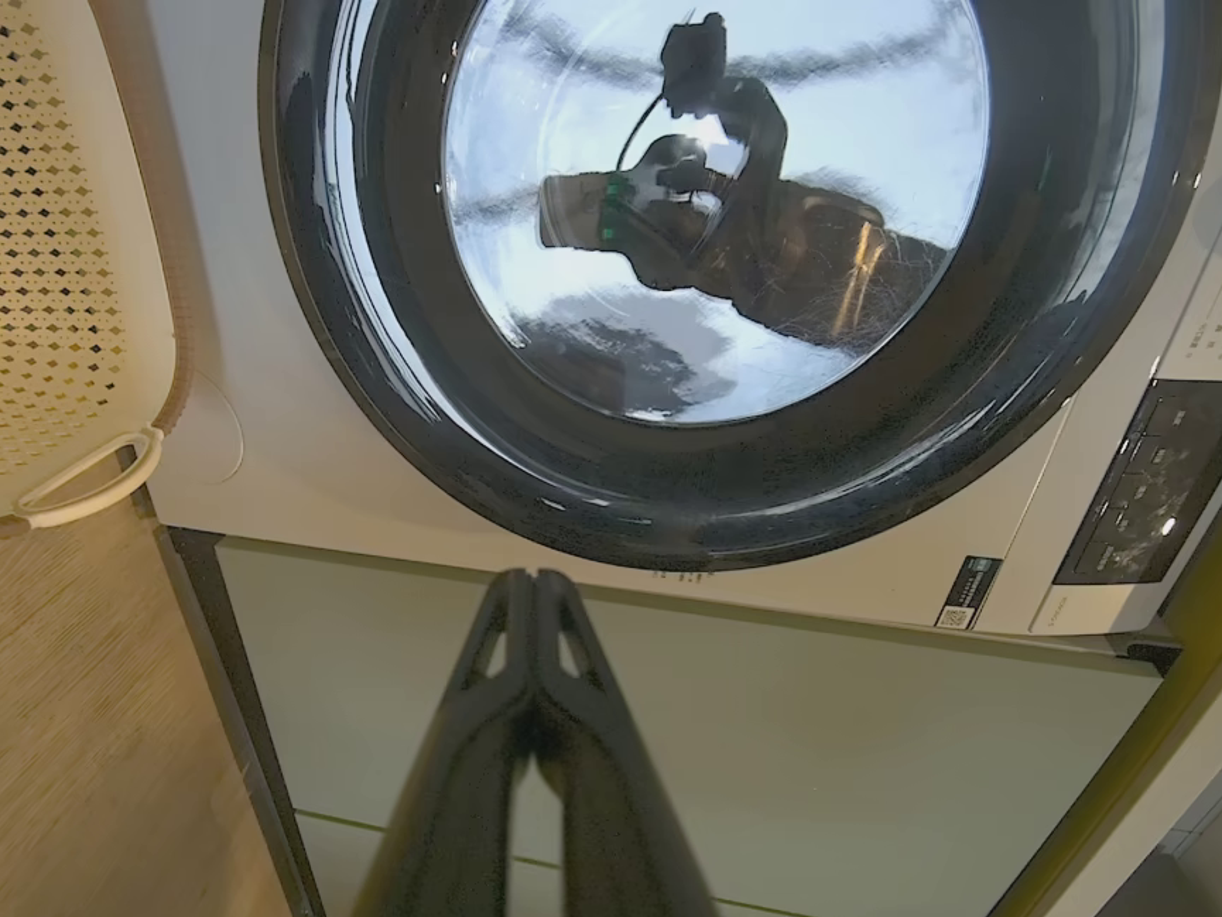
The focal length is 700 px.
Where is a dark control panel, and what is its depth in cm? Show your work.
Position in the image: (1166, 481)
Edges: (1103, 584), (1213, 381)
Span in pixels = sqrt((1213 - 1103)**2 + (584 - 381)**2) = 231 px
Actual span ~ 14.5 cm
Depth = focal length * actual span / span in pixels = 700 * 14.5 / 231 = 43.9 cm
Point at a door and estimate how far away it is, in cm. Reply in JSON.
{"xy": [733, 481], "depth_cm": 45.5}
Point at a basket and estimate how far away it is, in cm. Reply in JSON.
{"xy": [55, 281], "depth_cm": 45.4}
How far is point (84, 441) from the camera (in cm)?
42.9
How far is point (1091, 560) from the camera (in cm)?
45.2
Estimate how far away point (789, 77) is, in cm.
36.8
